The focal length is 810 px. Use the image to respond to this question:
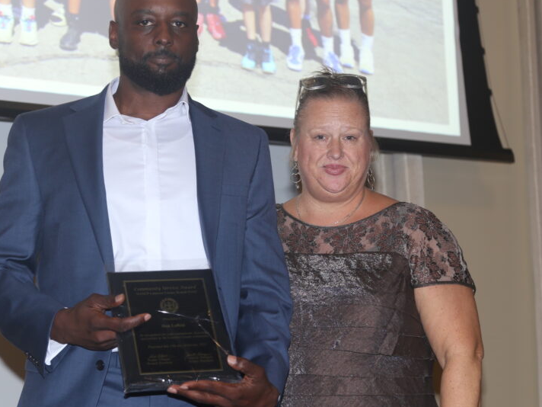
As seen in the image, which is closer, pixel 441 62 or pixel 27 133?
pixel 27 133

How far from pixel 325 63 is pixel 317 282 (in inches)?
78.9

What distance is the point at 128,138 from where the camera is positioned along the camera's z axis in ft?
6.21

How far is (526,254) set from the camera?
501 centimetres

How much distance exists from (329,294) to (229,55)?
5.89 feet

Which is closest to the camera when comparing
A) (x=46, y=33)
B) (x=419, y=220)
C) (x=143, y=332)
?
(x=143, y=332)

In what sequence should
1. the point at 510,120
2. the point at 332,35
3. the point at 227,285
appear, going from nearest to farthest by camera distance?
the point at 227,285
the point at 332,35
the point at 510,120

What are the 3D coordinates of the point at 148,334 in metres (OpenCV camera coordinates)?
(-0.23, 0.25, 1.51)

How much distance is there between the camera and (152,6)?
187 centimetres

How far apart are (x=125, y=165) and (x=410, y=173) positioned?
2720 mm

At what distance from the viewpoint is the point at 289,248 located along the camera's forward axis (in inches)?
91.0

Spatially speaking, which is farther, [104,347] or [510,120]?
[510,120]

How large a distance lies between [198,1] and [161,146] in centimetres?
187

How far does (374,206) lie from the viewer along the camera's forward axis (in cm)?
231

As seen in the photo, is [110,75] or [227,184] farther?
[110,75]

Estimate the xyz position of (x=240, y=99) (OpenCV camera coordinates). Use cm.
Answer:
(-14, -47, 367)

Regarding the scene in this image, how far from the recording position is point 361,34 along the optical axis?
13.6ft

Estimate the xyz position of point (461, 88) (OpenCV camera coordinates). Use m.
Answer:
(1.03, -0.62, 4.43)

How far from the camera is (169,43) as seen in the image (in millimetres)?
1843

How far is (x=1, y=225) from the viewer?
68.4 inches

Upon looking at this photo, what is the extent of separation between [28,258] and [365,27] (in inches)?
111

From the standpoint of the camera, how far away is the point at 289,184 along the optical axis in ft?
13.5

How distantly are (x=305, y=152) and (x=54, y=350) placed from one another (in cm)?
96
